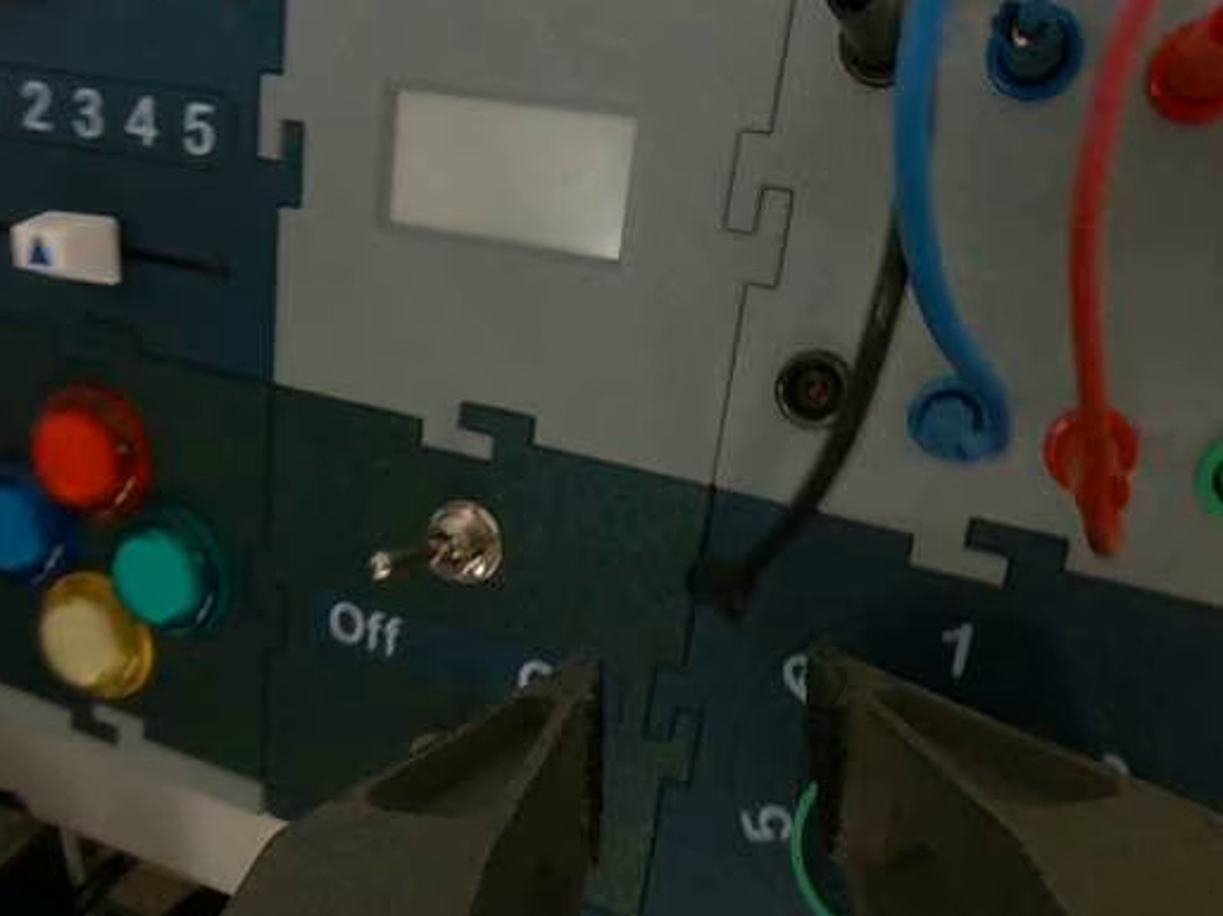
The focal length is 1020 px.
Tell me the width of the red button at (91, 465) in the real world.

3 cm

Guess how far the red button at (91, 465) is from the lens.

23 cm

